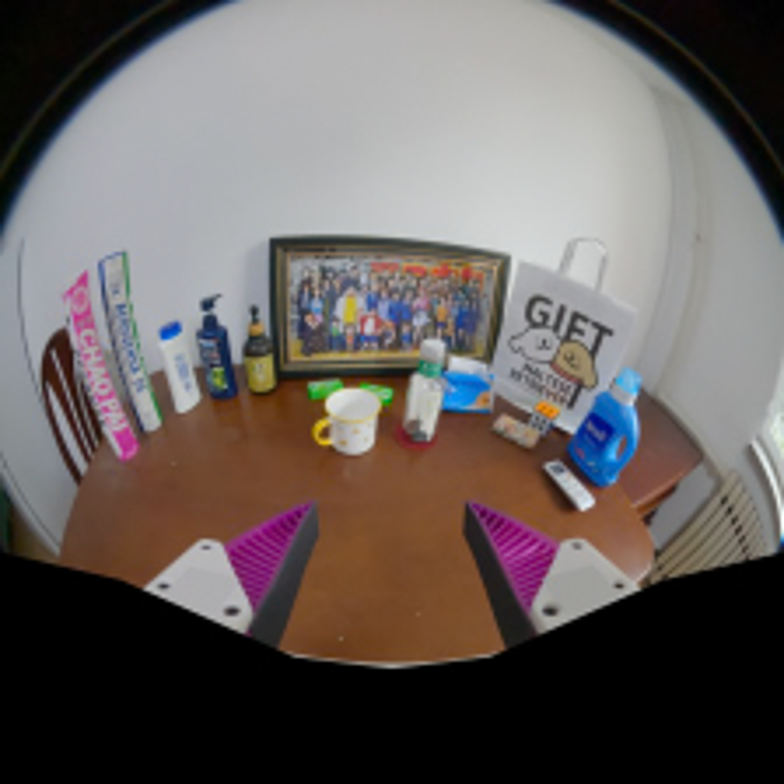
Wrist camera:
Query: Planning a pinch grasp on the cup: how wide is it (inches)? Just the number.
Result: 3.6
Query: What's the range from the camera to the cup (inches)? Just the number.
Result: 19.5
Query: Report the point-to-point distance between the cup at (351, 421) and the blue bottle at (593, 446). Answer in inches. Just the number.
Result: 19.0
